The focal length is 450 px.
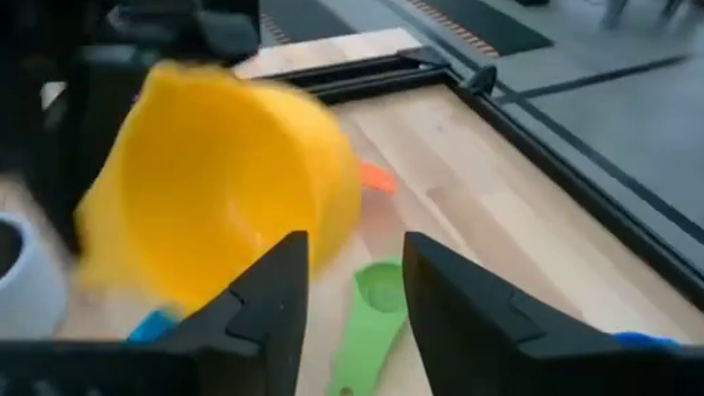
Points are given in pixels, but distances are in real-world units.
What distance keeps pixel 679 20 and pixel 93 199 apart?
14.039ft

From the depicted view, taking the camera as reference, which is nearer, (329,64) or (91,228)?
(91,228)

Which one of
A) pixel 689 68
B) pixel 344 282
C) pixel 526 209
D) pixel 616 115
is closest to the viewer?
pixel 344 282

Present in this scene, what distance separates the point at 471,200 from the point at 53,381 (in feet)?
1.581

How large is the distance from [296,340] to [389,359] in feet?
0.932

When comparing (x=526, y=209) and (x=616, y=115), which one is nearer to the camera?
(x=526, y=209)

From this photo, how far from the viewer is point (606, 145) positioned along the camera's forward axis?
2.224m

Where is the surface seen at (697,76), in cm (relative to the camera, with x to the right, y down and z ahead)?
(205.3, -72.6, 277.8)

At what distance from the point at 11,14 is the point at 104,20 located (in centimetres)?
3.0

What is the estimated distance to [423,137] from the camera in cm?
56.7

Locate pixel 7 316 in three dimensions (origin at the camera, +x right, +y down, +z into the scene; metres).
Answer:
(-0.248, 0.086, 0.303)

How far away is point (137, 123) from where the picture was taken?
0.144 meters

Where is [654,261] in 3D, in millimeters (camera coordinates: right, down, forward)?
(281, 59, 437)

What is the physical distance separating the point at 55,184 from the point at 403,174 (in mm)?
392

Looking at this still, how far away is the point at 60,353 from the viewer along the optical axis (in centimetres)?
3.3

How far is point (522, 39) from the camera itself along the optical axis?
9.819 ft

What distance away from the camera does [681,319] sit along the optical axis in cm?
39.9

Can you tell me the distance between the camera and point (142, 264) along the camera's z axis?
0.491ft

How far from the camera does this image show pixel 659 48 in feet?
9.886

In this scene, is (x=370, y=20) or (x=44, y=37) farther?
(x=370, y=20)

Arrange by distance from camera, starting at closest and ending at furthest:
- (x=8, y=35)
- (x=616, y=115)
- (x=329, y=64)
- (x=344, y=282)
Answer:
(x=8, y=35) → (x=344, y=282) → (x=329, y=64) → (x=616, y=115)

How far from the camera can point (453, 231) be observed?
18.00 inches

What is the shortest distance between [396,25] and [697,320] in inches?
114.67
